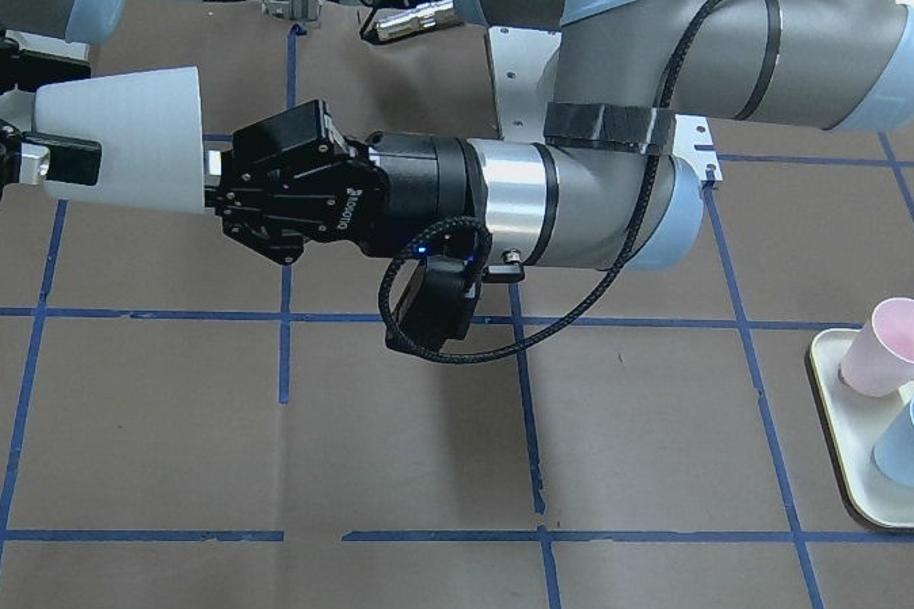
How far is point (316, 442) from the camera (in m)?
0.900
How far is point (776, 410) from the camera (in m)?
0.942
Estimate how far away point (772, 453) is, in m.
0.914
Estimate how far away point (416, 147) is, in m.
0.548
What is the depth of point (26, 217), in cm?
102.1
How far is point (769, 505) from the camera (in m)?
0.890
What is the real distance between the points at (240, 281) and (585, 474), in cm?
40.2
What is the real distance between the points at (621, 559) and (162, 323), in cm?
50.0
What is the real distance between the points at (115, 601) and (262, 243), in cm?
38.6
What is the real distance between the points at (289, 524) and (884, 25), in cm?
58.5
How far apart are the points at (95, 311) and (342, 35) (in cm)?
48.4
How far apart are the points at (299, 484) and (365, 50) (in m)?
0.583
